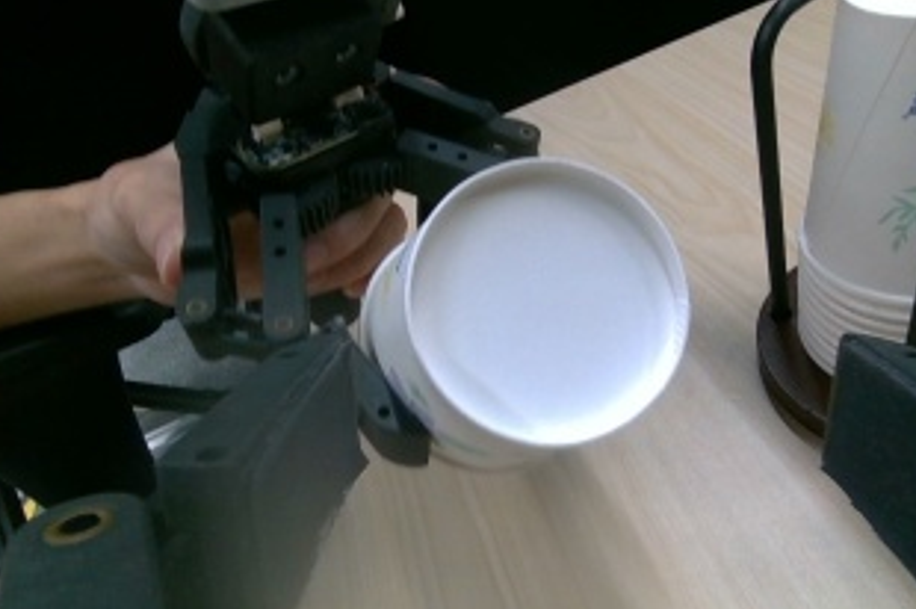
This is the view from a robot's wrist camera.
Operator: width check, the cup seen at <527, 305> vs 10 centimetres: is it wider
Reply YES or NO.
Robot: NO
